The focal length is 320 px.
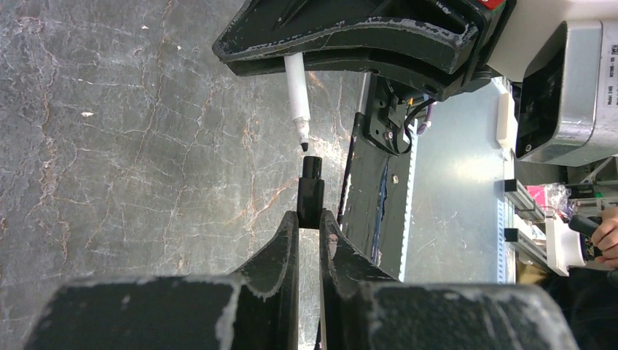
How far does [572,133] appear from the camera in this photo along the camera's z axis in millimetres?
99

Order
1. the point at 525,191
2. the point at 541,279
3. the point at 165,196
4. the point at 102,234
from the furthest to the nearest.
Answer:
1. the point at 541,279
2. the point at 525,191
3. the point at 165,196
4. the point at 102,234

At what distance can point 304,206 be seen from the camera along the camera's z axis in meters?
0.140

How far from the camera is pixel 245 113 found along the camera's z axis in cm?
26.0

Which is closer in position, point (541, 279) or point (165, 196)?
point (165, 196)

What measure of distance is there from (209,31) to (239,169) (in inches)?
4.34

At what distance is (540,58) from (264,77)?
20.9cm

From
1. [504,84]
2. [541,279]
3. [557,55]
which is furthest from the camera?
[541,279]

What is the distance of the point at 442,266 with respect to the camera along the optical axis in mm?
462

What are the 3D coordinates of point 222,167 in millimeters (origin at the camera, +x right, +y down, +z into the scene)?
(-70, -7, 241)

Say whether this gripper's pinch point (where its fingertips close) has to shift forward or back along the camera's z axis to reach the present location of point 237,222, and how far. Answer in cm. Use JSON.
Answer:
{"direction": "forward", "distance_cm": 9.5}

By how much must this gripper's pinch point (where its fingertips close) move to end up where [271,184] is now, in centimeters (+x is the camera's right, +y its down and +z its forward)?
(-3.4, -1.1, 12.1)

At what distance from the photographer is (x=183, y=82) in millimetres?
227

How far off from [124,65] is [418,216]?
37.2 centimetres

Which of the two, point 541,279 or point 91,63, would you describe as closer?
point 91,63

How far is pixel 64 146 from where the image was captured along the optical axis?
0.574ft

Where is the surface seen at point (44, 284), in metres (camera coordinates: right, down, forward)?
(-0.141, 0.056, 0.163)

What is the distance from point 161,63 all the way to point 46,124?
7.9cm

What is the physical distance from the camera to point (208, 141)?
9.25 inches

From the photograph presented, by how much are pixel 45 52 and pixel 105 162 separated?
0.220 feet

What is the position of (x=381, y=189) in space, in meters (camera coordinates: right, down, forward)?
(0.081, 0.017, 0.377)

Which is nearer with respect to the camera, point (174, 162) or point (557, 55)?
point (557, 55)

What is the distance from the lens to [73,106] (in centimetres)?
18.0

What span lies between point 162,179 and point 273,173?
3.62 inches

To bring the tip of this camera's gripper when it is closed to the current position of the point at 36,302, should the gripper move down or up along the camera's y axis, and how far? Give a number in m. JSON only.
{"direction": "down", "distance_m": 0.047}

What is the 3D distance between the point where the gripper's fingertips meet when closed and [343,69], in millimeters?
81

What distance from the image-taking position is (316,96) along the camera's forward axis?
1.055 ft
